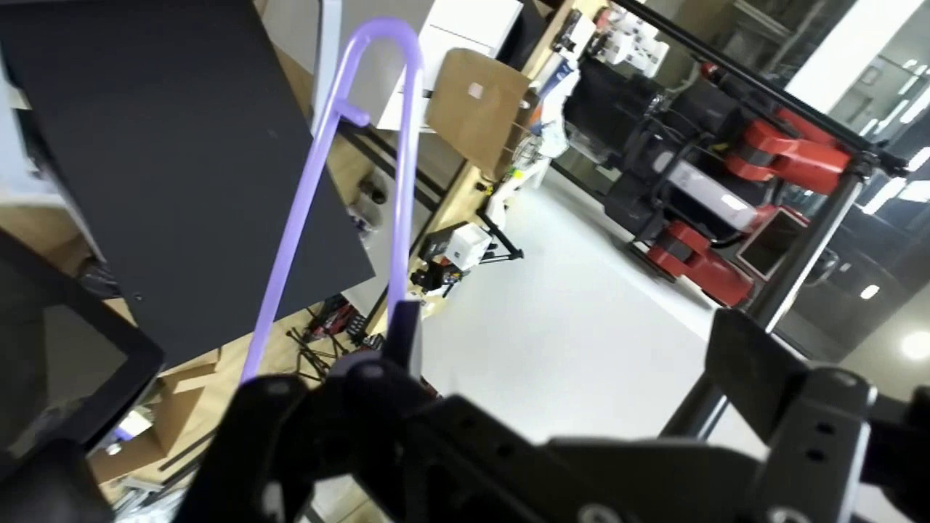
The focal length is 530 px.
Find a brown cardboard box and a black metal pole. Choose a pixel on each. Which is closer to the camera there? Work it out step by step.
Brown cardboard box: pixel (476, 117), depth ≈ 148.3 cm
Black metal pole: pixel (773, 306), depth ≈ 40.9 cm
Comparison: 40.9 < 148.3
Closer to the camera: black metal pole
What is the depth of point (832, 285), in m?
3.747
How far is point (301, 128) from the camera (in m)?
1.058
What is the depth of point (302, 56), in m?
1.560
